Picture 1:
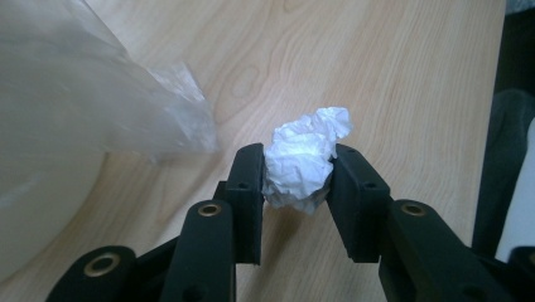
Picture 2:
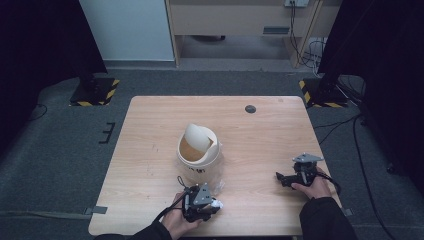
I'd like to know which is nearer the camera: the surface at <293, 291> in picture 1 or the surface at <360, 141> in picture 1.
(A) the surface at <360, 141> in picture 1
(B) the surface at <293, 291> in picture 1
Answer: B
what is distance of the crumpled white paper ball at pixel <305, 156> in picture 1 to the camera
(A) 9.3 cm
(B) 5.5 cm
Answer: A
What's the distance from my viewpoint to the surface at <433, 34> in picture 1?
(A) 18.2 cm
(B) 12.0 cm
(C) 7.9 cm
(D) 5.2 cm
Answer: A
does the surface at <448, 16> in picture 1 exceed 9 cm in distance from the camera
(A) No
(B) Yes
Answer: B
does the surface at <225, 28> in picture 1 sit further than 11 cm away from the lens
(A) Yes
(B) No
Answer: A
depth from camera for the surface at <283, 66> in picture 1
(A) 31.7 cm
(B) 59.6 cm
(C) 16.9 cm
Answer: C
